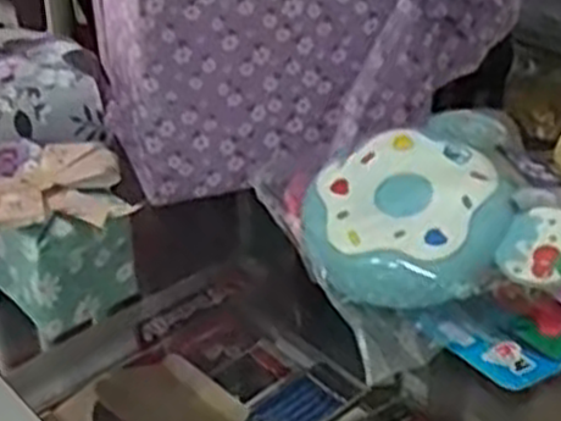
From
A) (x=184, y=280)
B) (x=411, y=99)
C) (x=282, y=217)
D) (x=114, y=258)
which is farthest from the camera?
(x=184, y=280)

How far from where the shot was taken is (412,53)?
584 mm

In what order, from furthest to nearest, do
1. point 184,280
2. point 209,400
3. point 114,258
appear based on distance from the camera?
point 184,280, point 209,400, point 114,258

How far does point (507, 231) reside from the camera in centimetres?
48.6

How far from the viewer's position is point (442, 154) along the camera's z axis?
51.9cm

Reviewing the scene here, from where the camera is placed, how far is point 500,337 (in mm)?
481

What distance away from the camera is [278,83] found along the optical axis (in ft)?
1.852

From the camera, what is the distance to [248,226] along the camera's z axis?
861mm

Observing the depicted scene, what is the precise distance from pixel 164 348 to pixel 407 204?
338mm

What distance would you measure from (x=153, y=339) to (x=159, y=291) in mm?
68

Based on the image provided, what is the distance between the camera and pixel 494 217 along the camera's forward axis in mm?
488

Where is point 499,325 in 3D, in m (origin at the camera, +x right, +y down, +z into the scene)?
(0.107, 0.057, 0.482)

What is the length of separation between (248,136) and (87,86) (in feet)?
0.318

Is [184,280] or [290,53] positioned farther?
[184,280]

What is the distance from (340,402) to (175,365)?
13.1 centimetres

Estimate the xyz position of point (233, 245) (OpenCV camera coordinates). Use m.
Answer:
(-0.042, 0.032, 0.863)

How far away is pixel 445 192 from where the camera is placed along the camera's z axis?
498 millimetres

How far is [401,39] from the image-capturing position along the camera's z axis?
572mm

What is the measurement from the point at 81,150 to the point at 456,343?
8.21 inches

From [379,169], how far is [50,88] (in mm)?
188

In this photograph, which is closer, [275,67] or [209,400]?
[275,67]

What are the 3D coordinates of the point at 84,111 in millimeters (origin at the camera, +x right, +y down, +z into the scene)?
(-110, -55, 547)
